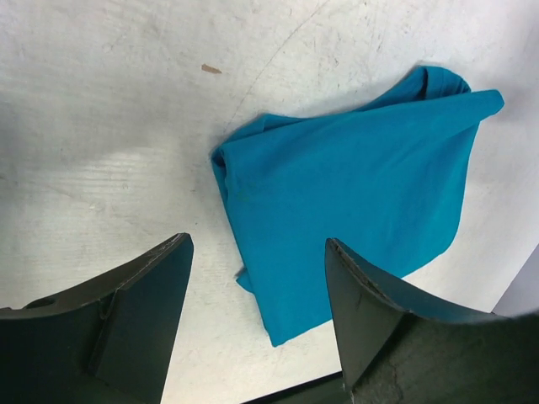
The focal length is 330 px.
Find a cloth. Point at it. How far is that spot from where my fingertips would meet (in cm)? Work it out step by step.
Where the fingertips would meet: pixel (256, 244), depth ≈ 14.9 cm
Cloth: pixel (371, 176), depth ≈ 26.5 cm
Forward = object depth - fingertip depth = 26.5 - 14.9 = 11.6 cm
Right of the fingertips ≈ 8.8 cm
Down from the fingertips ≈ -4.1 cm
Total distance = √(forward² + right² + down²) = √(11.6² + 8.8² + (-4.1)²) = 15.1 cm
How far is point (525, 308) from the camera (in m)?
0.691
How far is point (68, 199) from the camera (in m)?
0.186
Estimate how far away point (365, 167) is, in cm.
25.5
